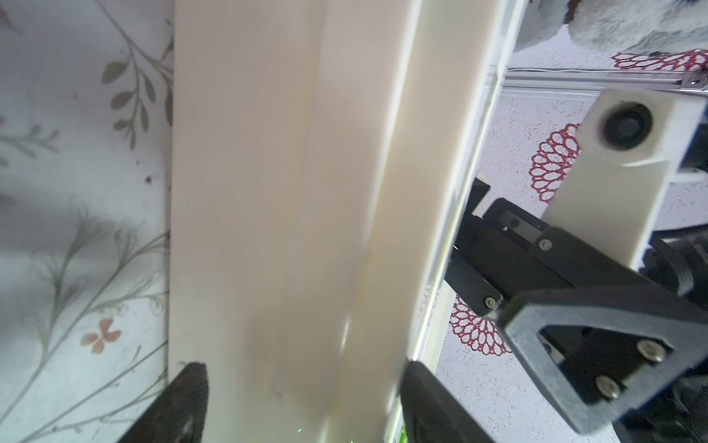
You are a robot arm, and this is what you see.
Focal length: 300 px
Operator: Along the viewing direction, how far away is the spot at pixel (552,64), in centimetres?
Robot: Approximately 73.5 centimetres.
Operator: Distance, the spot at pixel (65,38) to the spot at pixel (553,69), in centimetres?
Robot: ~90.3 centimetres
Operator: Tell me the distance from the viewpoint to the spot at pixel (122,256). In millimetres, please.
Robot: The depth is 95 millimetres.
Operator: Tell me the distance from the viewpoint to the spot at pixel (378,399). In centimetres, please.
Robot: 9.3 centimetres.
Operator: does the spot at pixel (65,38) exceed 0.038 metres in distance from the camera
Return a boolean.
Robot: True
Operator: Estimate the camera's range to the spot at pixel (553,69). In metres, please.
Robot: Approximately 0.744 metres.
